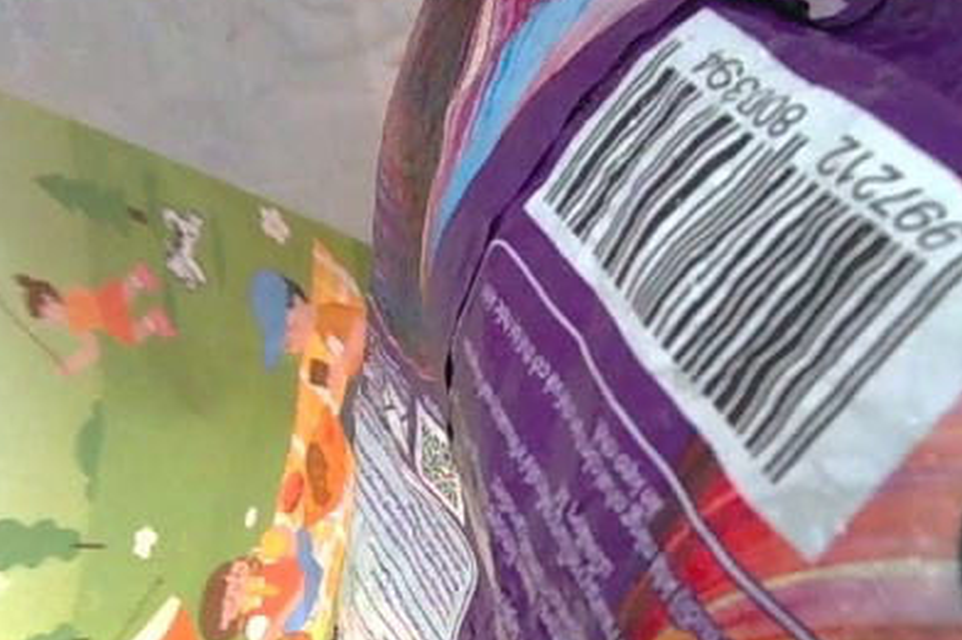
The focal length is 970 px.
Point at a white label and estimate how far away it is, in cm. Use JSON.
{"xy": [806, 278], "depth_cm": 5.3}
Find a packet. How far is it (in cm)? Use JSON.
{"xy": [921, 420], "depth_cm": 4.7}
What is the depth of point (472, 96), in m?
0.08
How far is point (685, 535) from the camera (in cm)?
5.3
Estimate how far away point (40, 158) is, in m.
0.25
